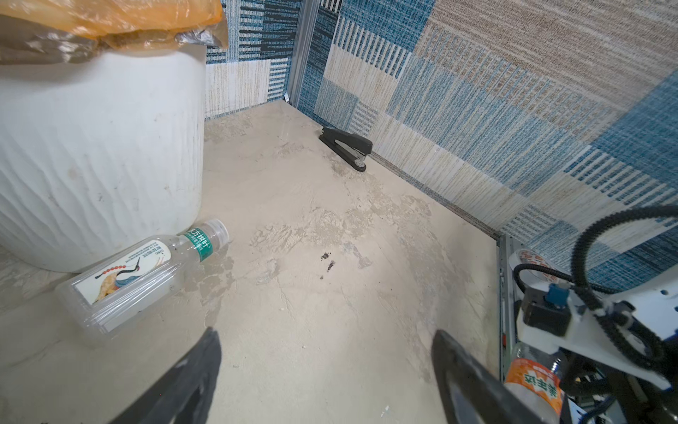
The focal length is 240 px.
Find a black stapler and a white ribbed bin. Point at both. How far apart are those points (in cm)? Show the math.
Black stapler: at (351, 146), depth ~ 59.3 cm
White ribbed bin: at (102, 122), depth ~ 17.6 cm
Gap across the image ~ 24.4 cm
Depth gap = 59.3 - 17.6 = 41.7 cm
Total distance = sqrt(gap across the image**2 + depth gap**2) = sqrt(24.4**2 + 41.7**2) = 48.3 cm
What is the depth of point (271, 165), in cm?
51.3
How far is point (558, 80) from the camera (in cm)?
44.5
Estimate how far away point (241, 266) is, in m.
0.344
